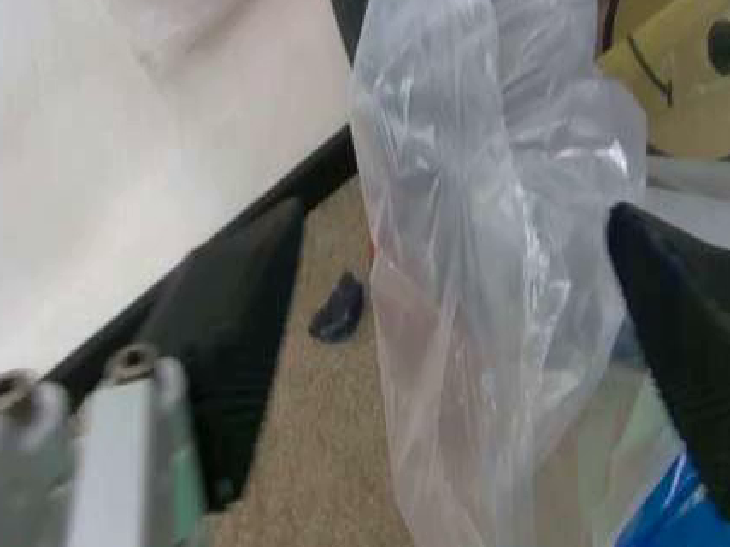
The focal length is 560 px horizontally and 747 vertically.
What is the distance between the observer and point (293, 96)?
538 mm

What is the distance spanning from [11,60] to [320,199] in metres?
0.308

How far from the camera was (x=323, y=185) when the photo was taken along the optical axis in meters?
0.617

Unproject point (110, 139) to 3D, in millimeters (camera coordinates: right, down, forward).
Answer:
(-201, -81, 455)

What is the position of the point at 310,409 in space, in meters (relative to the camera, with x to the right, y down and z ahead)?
(-0.050, 0.096, 0.540)

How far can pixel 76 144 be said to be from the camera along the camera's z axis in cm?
44.1

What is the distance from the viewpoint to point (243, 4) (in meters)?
0.452

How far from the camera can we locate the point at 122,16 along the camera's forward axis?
0.391 meters

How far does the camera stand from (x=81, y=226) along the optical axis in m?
0.482

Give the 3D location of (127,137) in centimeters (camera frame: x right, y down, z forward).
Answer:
(-19.1, -8.3, 46.2)

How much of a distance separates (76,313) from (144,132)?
0.493 ft

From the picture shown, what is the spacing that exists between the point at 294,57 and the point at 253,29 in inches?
1.91

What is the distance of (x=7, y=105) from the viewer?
399mm

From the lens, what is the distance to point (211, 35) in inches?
17.77

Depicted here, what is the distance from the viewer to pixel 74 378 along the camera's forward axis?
0.557 meters

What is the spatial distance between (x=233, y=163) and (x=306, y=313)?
0.441 ft
